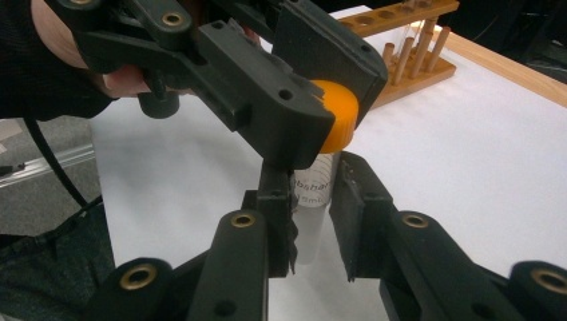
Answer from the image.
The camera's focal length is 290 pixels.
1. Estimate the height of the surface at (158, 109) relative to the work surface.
It's 0.104 metres up.
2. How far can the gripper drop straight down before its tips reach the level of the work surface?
I'd estimate 0.129 metres.
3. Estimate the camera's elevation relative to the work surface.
The camera is at 0.217 metres.
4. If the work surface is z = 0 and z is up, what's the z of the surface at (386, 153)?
Its height is 0.000 metres.
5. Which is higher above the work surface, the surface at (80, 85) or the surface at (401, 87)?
It's the surface at (80, 85).
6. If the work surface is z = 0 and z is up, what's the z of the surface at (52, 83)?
Its height is 0.123 metres.
